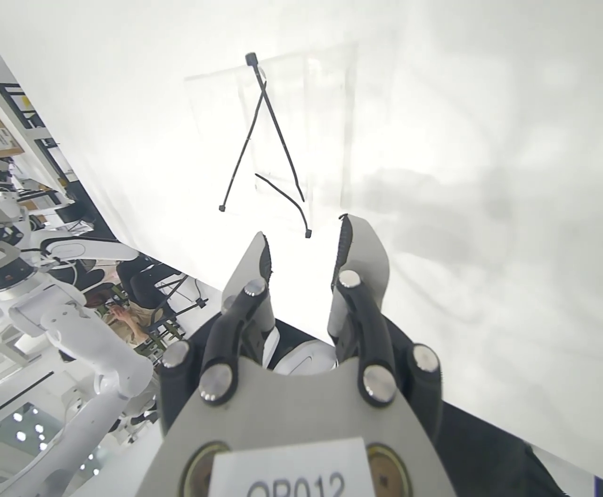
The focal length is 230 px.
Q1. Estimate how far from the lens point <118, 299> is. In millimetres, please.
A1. The camera sees point <118, 299> at a depth of 2150 millimetres.

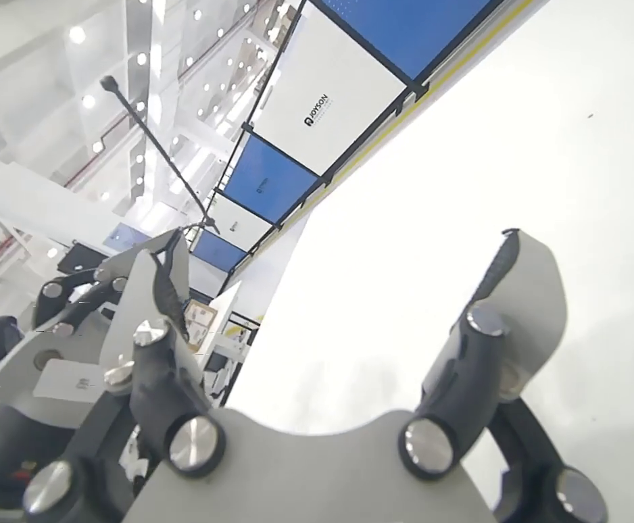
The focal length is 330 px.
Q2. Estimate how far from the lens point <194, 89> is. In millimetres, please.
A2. The camera sees point <194, 89> at a depth of 6016 millimetres.

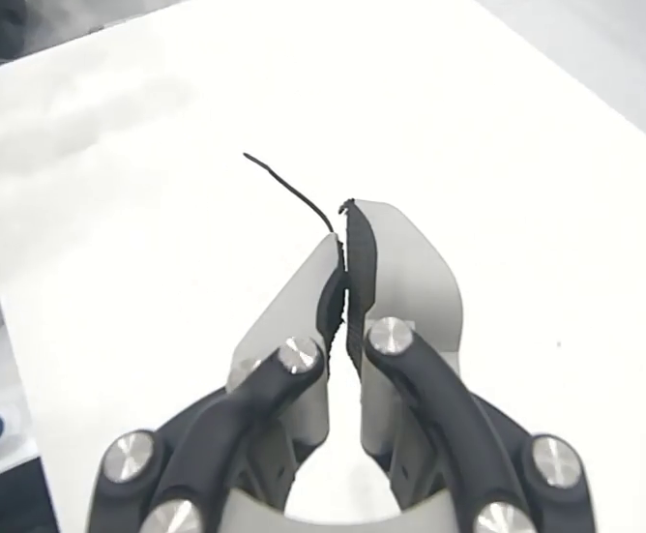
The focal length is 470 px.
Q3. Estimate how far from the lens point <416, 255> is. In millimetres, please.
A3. The camera sees point <416, 255> at a depth of 106 millimetres.

